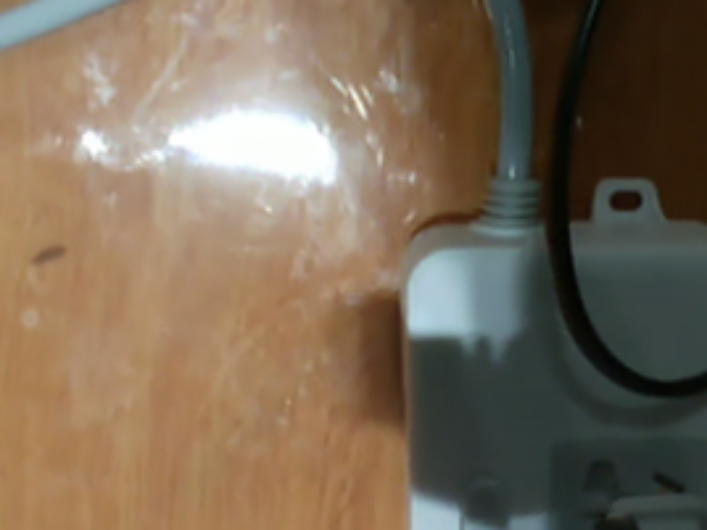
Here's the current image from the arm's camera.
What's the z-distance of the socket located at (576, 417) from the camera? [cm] Approximately 24.0 centimetres.
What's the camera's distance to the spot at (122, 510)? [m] Estimated at 0.278 metres.
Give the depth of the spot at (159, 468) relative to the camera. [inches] Roughly 10.9 inches.
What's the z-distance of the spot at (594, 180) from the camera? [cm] The spot at (594, 180) sits about 25.9 centimetres away.
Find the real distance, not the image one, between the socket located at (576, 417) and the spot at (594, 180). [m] roughly 0.054 metres
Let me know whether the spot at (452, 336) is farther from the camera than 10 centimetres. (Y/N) Y
